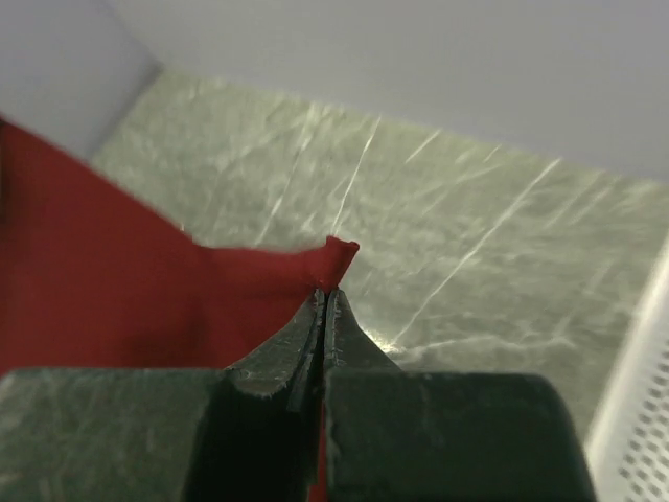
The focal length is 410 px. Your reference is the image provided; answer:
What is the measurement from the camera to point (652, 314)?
0.37m

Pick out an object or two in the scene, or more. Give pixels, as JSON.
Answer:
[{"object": "red cloth", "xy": [246, 274]}]

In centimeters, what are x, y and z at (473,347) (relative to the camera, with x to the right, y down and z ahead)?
(13.2, 10.0, 41.7)

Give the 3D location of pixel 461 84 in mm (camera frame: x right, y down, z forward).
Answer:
(130, -181, 449)

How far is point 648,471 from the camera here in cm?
29.9

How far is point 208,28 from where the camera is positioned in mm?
636

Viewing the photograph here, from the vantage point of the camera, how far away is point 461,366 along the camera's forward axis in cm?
41.3

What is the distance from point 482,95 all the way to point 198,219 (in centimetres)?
43.4

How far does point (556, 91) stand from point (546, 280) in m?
0.19

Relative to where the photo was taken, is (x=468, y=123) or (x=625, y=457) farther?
(x=468, y=123)

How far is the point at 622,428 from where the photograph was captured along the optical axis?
328 mm

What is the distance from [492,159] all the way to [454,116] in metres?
0.07

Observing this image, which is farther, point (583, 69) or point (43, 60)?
point (43, 60)

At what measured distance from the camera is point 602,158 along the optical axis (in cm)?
43.5

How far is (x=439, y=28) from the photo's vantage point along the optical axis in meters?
0.40

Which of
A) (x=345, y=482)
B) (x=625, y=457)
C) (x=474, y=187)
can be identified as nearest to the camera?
(x=345, y=482)

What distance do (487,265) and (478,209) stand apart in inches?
2.77

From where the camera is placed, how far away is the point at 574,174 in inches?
17.91
